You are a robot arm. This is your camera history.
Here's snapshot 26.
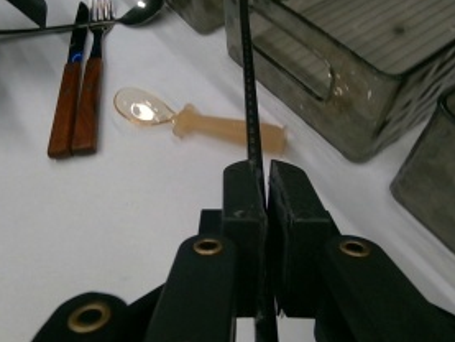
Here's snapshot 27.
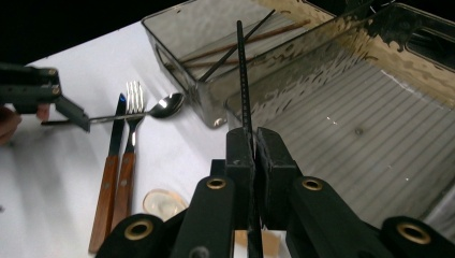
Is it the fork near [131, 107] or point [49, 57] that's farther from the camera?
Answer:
Point [49, 57]
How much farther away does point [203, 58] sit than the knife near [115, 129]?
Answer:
7.1 cm
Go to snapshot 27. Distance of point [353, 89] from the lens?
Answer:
30.0 cm
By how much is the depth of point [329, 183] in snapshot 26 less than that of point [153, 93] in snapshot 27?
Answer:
10.0 cm
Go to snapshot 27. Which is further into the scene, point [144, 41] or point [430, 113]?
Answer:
Point [144, 41]
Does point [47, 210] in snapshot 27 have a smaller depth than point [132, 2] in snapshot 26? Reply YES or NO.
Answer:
YES
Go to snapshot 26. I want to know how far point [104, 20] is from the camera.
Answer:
33.9 cm
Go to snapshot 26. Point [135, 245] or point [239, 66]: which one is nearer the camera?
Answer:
Point [135, 245]
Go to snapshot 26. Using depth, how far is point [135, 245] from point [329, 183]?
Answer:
12.5 cm
